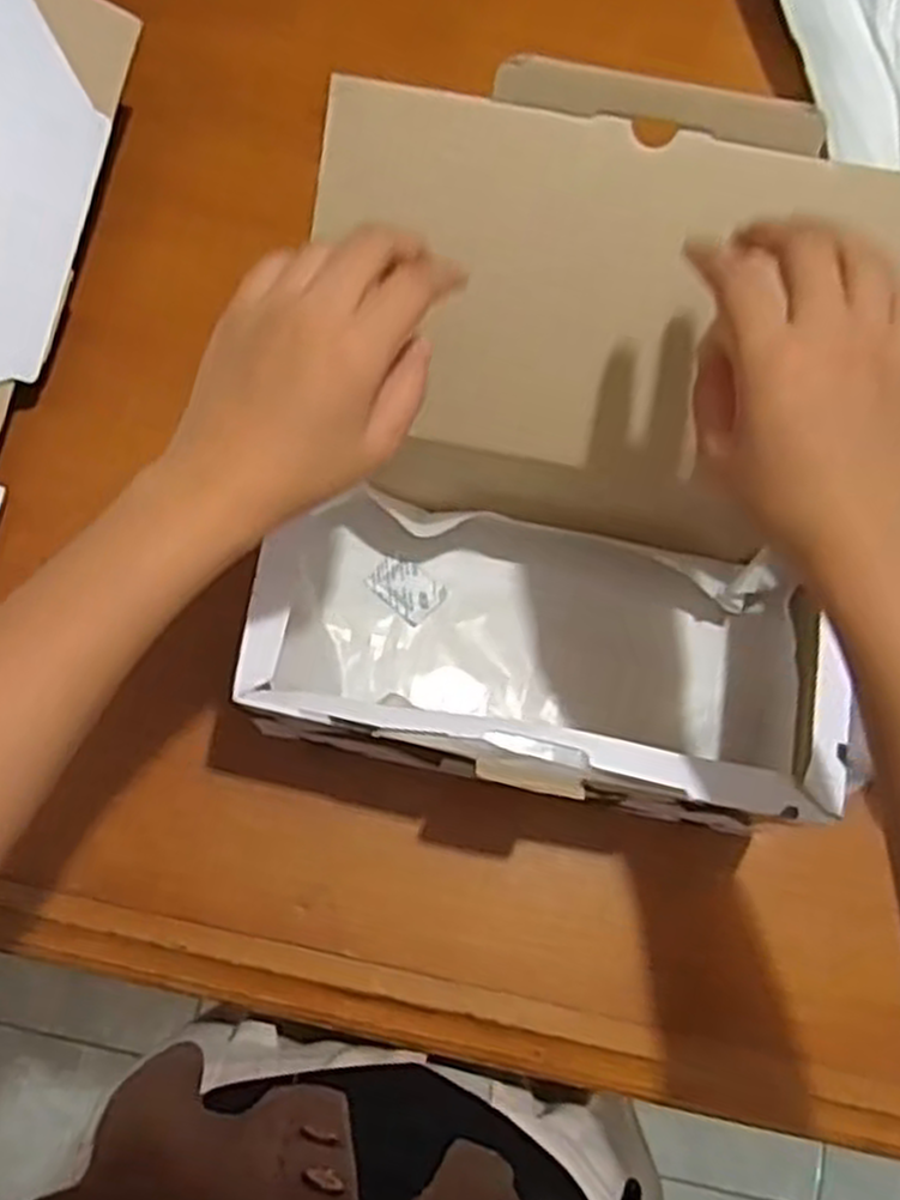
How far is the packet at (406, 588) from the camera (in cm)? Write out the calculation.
Endpoints: (378, 564), (433, 613)
Actual size: about 4.3 cm
Size in pixels = sqrt((433 - 378)^2 + (613 - 564)^2) = 74 px
Focal length: about 960 px
Depth = focal length * actual size / size in pixels = 960 * 4.3 / 74 = 55.8 cm
